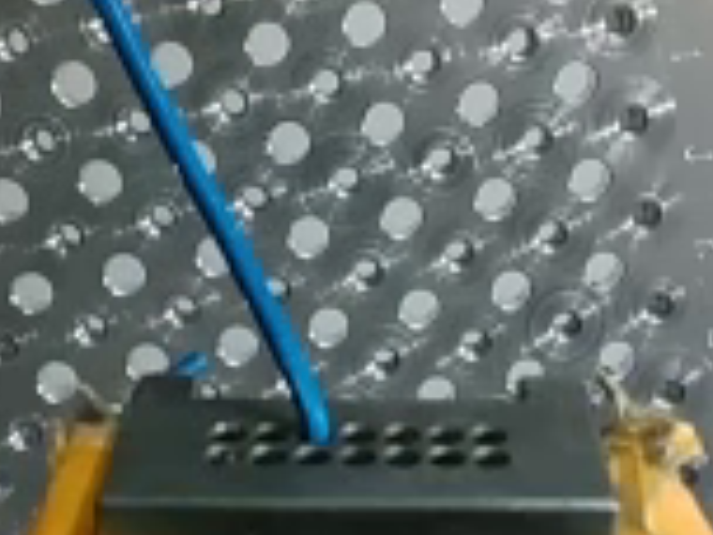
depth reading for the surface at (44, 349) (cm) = 31
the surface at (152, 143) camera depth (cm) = 30
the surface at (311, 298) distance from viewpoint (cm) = 33
